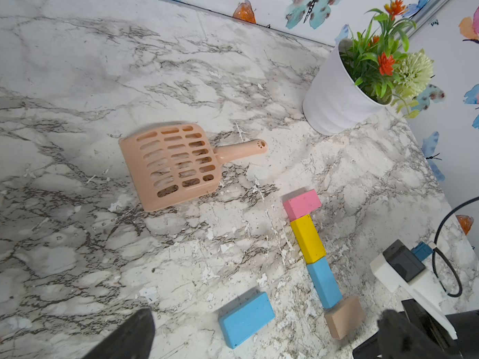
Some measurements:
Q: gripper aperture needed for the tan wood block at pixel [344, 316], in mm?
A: 39 millimetres
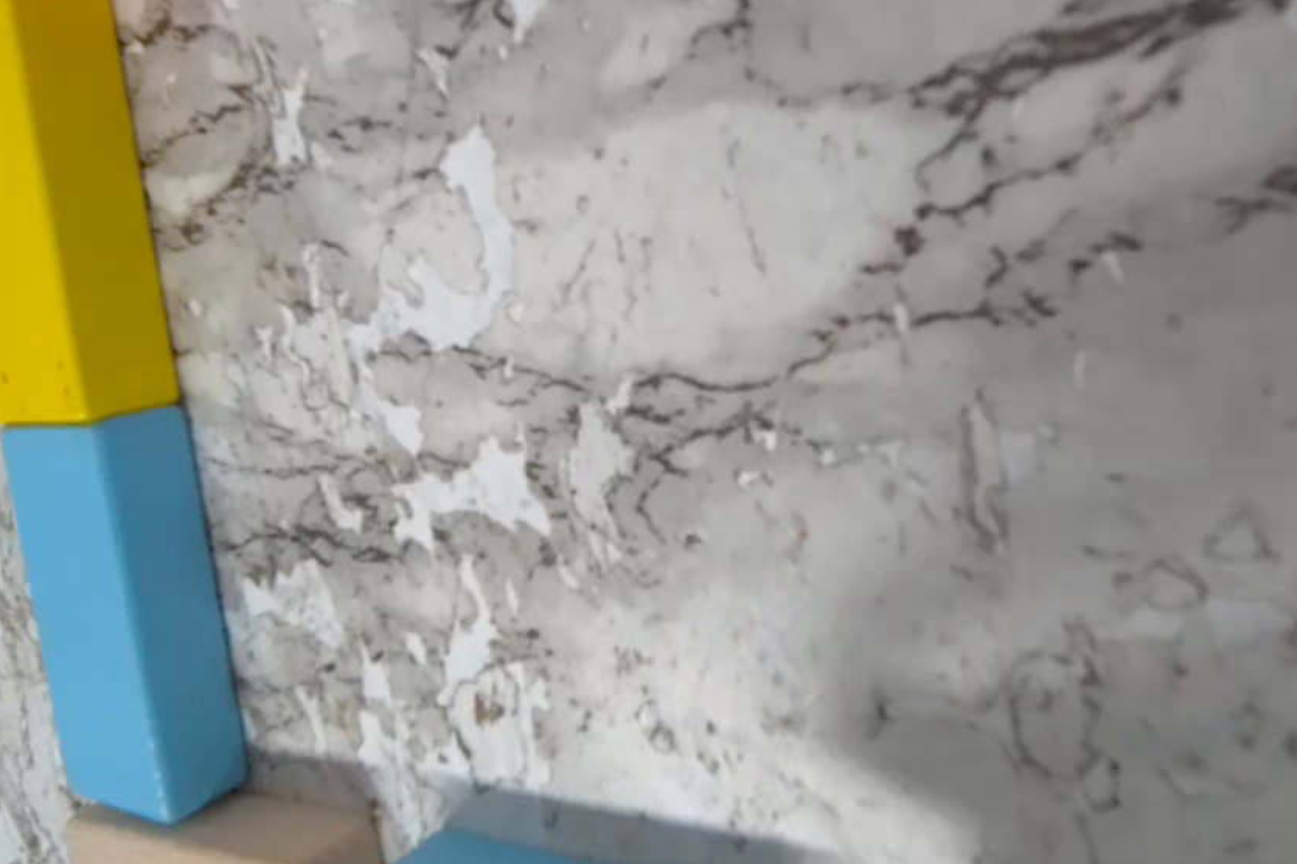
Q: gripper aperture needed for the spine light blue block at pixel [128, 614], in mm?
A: 29 millimetres
